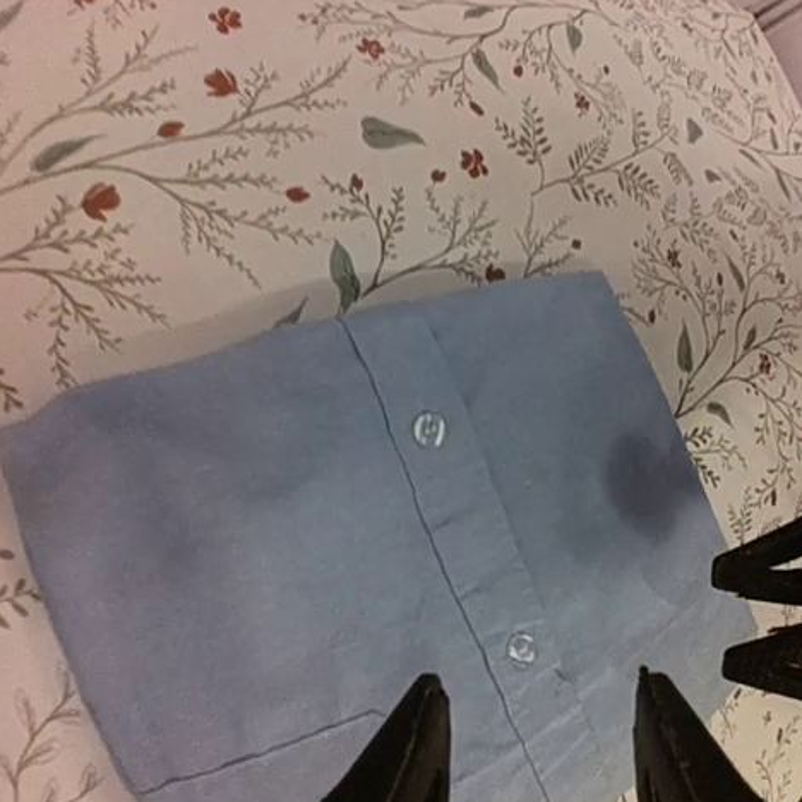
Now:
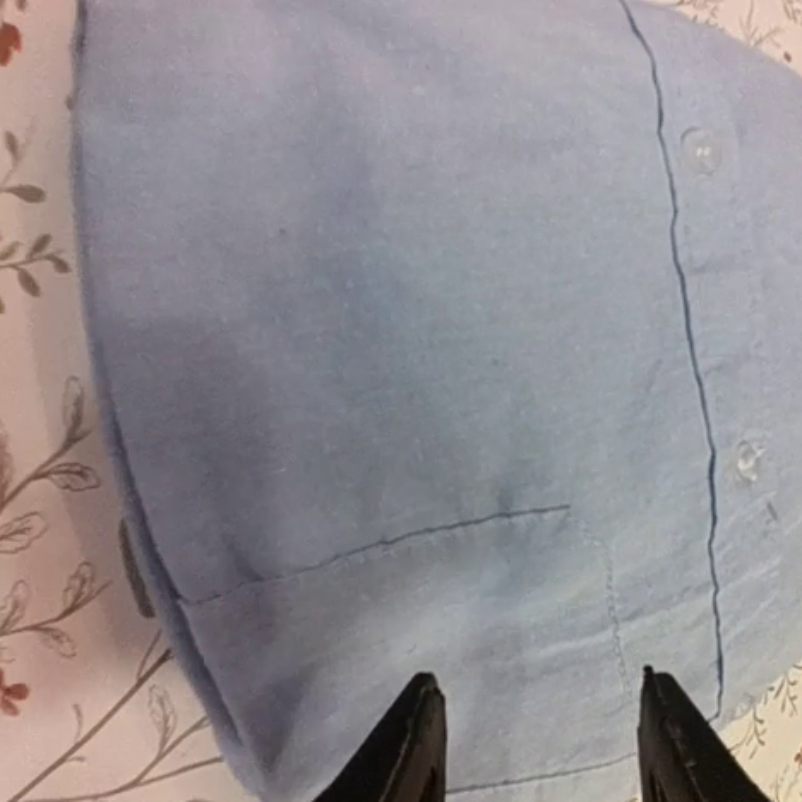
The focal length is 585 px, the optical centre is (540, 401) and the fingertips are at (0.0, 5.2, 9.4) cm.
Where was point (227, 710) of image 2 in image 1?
out of view
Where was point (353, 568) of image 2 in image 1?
[239, 771]
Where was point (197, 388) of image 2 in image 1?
[125, 672]
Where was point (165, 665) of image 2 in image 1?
out of view
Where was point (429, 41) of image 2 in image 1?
[204, 431]
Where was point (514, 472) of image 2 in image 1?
[329, 696]
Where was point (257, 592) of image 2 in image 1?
[181, 788]
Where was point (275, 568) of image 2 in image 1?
[188, 773]
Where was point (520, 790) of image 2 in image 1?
out of view
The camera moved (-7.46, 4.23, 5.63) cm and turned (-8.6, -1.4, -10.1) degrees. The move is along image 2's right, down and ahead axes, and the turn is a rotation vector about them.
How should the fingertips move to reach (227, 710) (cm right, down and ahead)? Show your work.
Match in image 1: out of view, so can't triangulate
Depth by eye ≈ 9.4 cm
Right of the camera ≈ -6.2 cm
Down from the camera ≈ 6.1 cm
Offset = (right, down, depth) − fingertips = (-6.2, 6.1, 9.4) − (0.0, 5.2, 9.4) = (-6.2, 0.9, 0.0) cm
Between the fingers? no
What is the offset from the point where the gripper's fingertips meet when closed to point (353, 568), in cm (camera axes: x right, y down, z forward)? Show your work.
Match in image 1: (239, 771)
Lens distortion: too large to triangulate
Depth by eye ≈ 10.9 cm
Right of the camera ≈ -3.7 cm
Down from the camera ≈ 3.3 cm
Offset = (right, down, depth) − fingertips = (-3.7, 3.3, 10.9) − (0.0, 5.2, 9.4) = (-3.7, -1.9, 1.5) cm
Between the fingers? no
